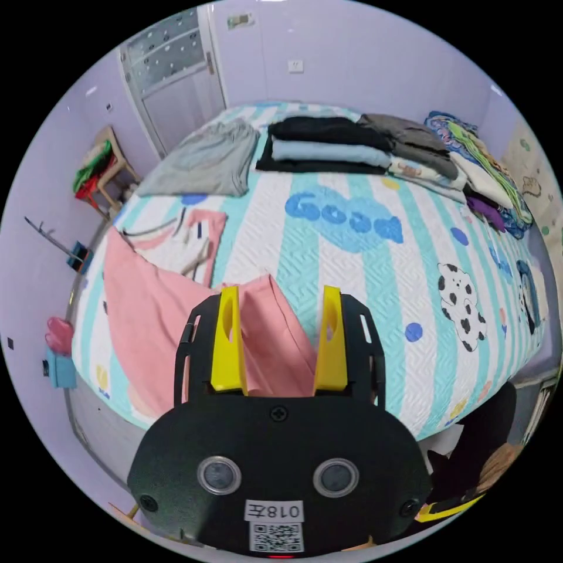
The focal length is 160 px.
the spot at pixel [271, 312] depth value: 23.4 cm
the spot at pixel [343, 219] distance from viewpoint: 32.0 cm
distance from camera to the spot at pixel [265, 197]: 34.7 cm
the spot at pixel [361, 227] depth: 31.2 cm
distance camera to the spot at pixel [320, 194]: 35.4 cm
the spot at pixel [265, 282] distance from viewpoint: 25.1 cm
